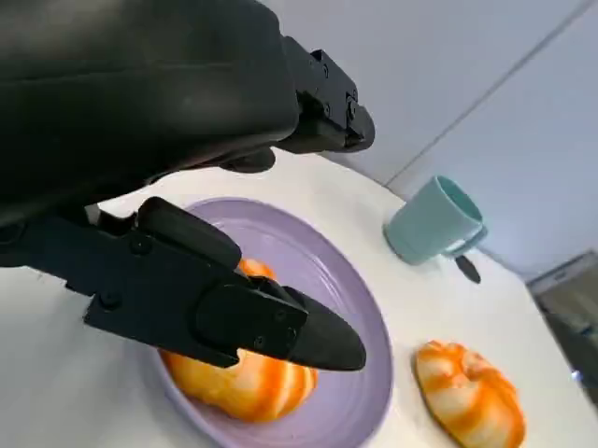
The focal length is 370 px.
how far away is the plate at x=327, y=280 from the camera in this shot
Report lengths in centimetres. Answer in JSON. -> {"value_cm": 31.5}
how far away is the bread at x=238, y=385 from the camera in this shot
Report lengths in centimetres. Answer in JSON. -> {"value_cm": 19.1}
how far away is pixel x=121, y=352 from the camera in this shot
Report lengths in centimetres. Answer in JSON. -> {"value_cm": 19.9}
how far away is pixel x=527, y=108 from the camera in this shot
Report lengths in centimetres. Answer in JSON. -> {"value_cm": 42.0}
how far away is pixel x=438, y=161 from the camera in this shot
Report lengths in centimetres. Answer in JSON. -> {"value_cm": 48.6}
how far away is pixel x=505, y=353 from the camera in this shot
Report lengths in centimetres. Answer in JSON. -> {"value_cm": 43.5}
